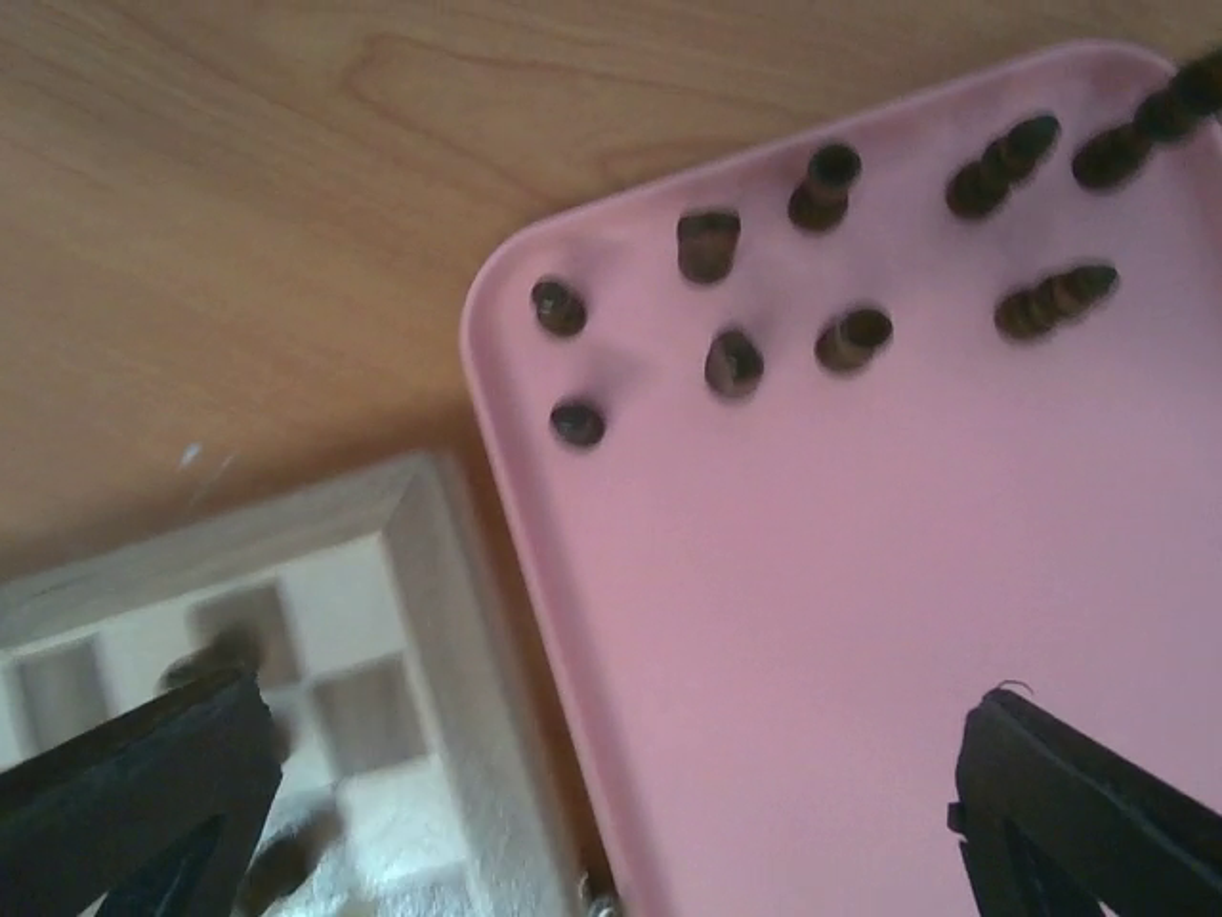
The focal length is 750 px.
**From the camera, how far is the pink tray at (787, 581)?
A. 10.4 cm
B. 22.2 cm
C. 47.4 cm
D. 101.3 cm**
B

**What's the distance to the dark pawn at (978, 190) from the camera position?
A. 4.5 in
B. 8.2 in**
B

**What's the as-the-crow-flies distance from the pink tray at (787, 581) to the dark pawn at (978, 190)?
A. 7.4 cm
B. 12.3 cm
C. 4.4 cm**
B

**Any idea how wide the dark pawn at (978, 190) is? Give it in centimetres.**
1.3 cm.

